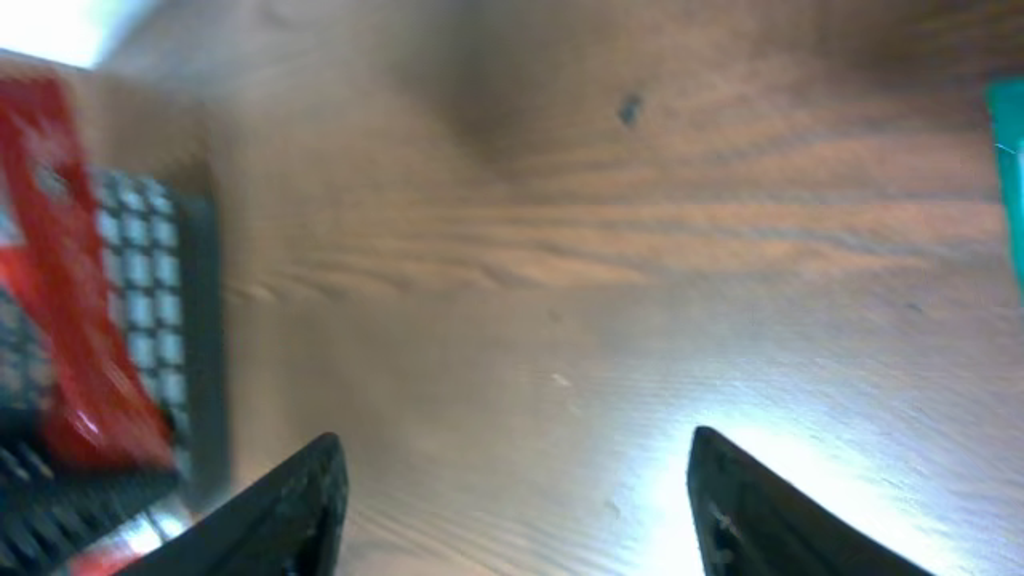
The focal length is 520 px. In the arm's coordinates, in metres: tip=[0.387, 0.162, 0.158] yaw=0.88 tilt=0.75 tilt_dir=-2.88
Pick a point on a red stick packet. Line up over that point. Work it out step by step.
Red stick packet: at (104, 426)
Where the gripper would land: (736, 360)
Error right in the image ≈ -0.113 m
Error up in the image ≈ -0.005 m
Image right, in the arm's axes = (cos(yaw), sin(yaw)) = (cos(0.88), sin(0.88)) = (0.637, 0.771)
Image up, in the arm's axes = (-sin(yaw), cos(yaw)) = (-0.771, 0.637)
Move = error right × image right + error up × image up = -0.113 × (0.637, 0.771) + (-0.005) × (-0.771, 0.637) = (-0.068, -0.090) m
Goal = tip + move = (0.387, 0.162) + (-0.068, -0.090) = (0.319, 0.072) m
Length of the move = √((-0.068)² + (-0.090)²) = 0.113 m
Lined up already (within 0.02 m)? 0.113 ≥ 0.02, so no
